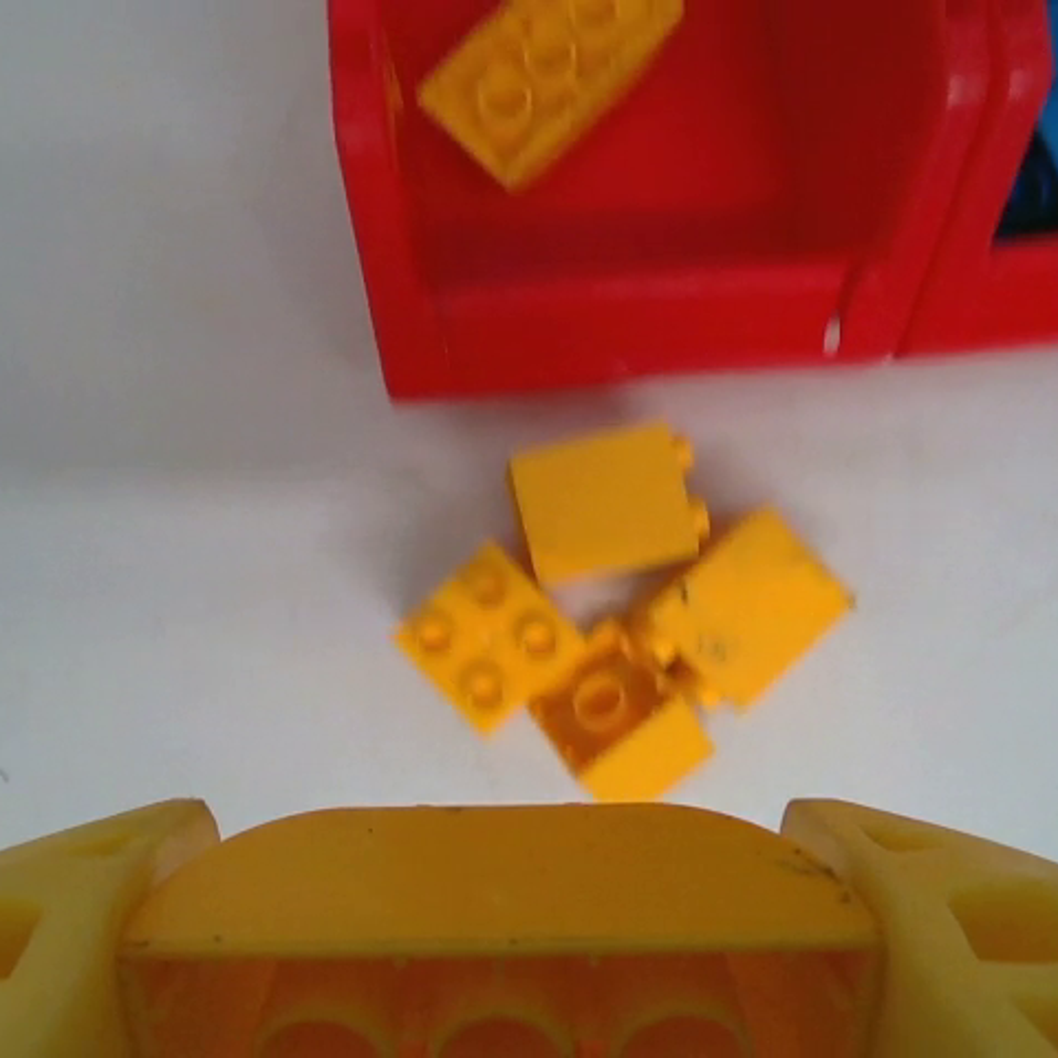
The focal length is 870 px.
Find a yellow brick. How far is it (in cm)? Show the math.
Position in the image: (490, 638)
Opposite edges: (441, 588), (538, 691)
Size in the image = sqrt((538 - 441)**2 + (691 - 588)**2) = 141 px
Real size ~ 3.1 cm
Distance from the camera = focal length * real size / size in the image = 870 * 3.1 / 141 = 19.1 cm
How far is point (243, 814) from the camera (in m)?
0.227
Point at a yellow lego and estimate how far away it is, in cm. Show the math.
Position in the image: (607, 505)
Opposite edges: (520, 522), (684, 487)
Size in the image = sqrt((684 - 520)**2 + (522 - 487)**2) = 168 px
Real size ~ 3.9 cm
Distance from the camera = focal length * real size / size in the image = 870 * 3.9 / 168 = 20.2 cm
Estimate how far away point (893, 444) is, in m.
0.234
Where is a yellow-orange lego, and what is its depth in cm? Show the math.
Position in the image: (622, 728)
Opposite edges: (569, 766), (667, 680)
Size in the image = sqrt((667 - 569)**2 + (766 - 680)**2) = 130 px
Real size ~ 3.0 cm
Distance from the camera = focal length * real size / size in the image = 870 * 3.0 / 130 = 20.1 cm
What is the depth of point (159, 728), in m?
0.228
